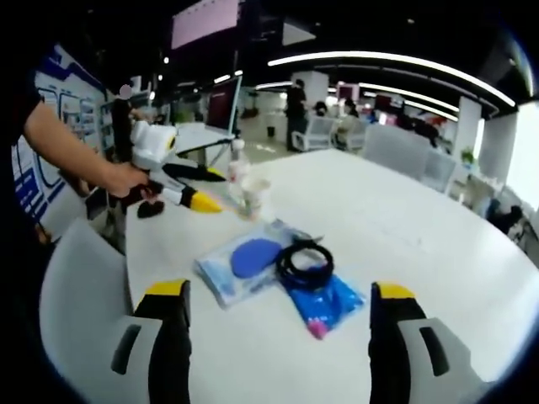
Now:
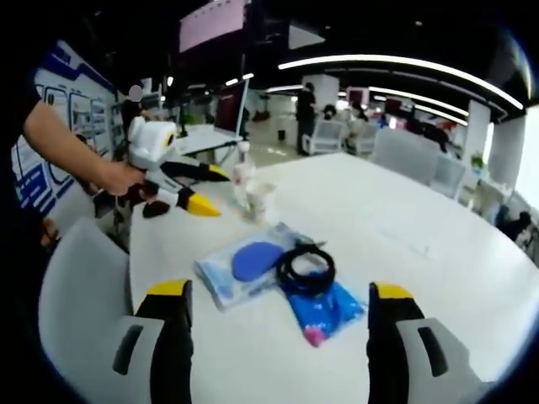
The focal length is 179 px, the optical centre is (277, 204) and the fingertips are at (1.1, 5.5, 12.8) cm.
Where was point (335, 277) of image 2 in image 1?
[333, 270]
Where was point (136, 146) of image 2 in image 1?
[140, 147]
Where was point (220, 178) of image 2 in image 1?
[216, 179]
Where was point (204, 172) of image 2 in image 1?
[202, 172]
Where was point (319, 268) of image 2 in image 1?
[318, 262]
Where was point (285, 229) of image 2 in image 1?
[282, 225]
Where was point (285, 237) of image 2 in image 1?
[281, 234]
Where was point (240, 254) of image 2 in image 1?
[238, 252]
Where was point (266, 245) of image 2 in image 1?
[264, 242]
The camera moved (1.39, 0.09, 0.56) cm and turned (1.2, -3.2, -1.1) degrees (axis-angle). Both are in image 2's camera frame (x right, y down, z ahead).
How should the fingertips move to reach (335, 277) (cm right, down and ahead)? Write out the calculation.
In image 1: (333, 270)
Lens distortion: small
With the camera's turn undone = (333, 270) rotated by (-1.2, 3.2, 1.1) degrees = (343, 277)
Parallax in x = 343 - 335 = 8 px, too small to triangulate
Depth by eye ~ 29.8 cm
Right of the camera ~ 10.8 cm
Down from the camera ~ 13.3 cm
Offset = (right, down, depth) - fingertips = (10.8, 13.3, 29.8) - (1.1, 5.5, 12.8) = (9.7, 7.8, 17.0) cm
Between the fingers? no
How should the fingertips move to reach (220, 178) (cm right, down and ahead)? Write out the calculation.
In image 1: (216, 179)
Lens distortion: small
With the camera's turn undone = (216, 179) rotated by (-1.2, 3.2, 1.1) degrees = (228, 182)
Parallax in x = 228 - 220 = 8 px, too small to triangulate
Depth by eye ~ 32.2 cm
Right of the camera ~ -10.7 cm
Down from the camera ~ -4.9 cm
Offset = (right, down, depth) - fingertips = (-10.7, -4.9, 32.2) - (1.1, 5.5, 12.8) = (-11.8, -10.4, 19.4) cm
Between the fingers? no
